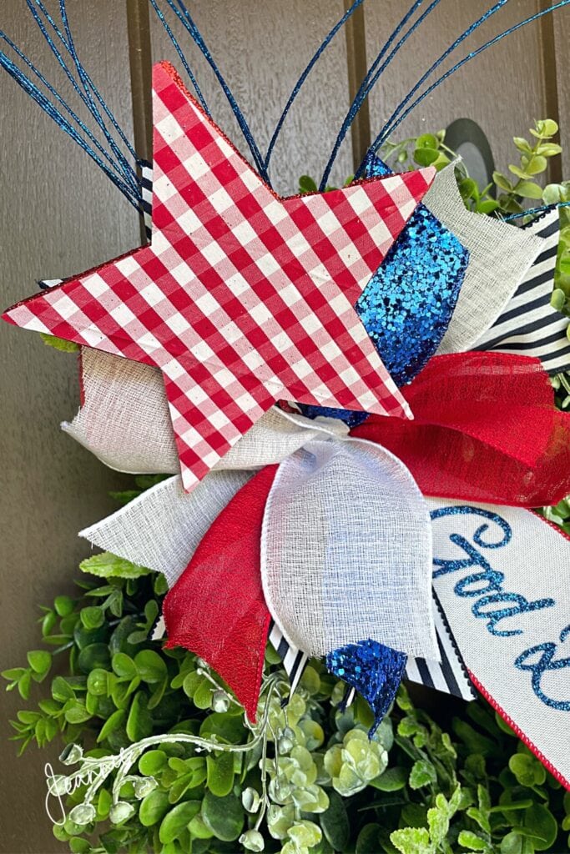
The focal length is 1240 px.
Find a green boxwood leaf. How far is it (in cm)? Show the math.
Pixel: (112, 567)
Endpoints: (80, 563), (150, 571)
Span in pixels = √((150 − 80)² + (571 − 563)²) = 70 px
Physical span ≈ 4.2 cm
Distance from the camera = focal length × physical span / span in pixels = 1240 × 4.2 / 70 = 74.4 cm
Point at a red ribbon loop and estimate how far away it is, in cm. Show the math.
Pixel: (226, 594)
Endpoints: (249, 719), (254, 475)
Span in pixels = √((254 − 249)² + (719 − 475)²) = 244 px
Physical span ≈ 12.8 cm
Distance from the camera = focal length × physical span / span in pixels = 1240 × 12.8 / 244 = 65.0 cm
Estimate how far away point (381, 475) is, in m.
0.677
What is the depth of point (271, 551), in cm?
65.3
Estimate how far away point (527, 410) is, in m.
0.686
